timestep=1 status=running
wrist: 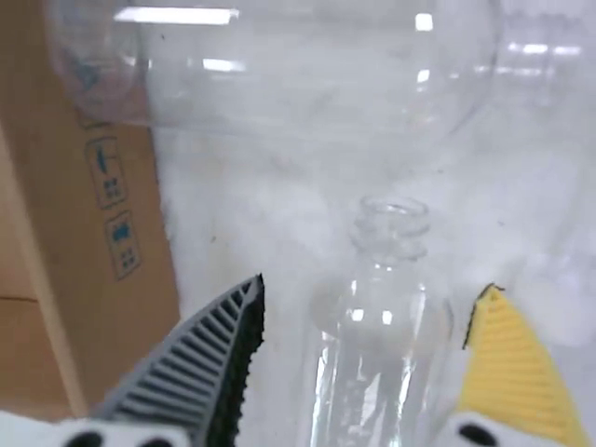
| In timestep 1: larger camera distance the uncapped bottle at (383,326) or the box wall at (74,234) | uncapped bottle |
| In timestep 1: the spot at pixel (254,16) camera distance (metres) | 0.13 |
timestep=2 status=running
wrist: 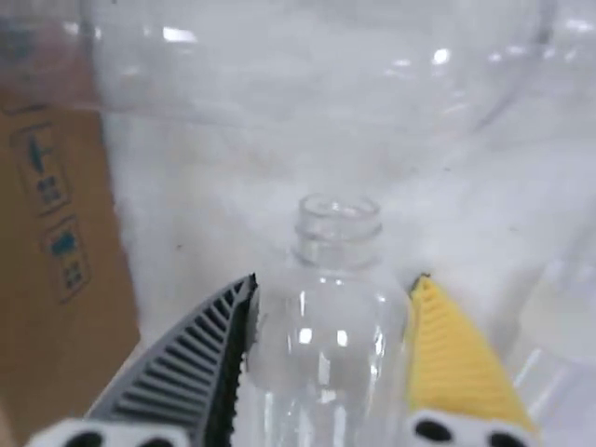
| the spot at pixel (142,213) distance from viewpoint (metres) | 0.14 |
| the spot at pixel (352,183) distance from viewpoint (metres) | 0.12 |
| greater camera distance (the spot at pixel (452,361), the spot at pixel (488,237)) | spot at pixel (488,237) |
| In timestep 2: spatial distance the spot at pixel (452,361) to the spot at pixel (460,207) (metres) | 0.04 |
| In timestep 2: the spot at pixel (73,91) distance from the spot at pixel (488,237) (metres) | 0.13 |
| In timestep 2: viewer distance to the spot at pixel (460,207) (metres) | 0.12 |
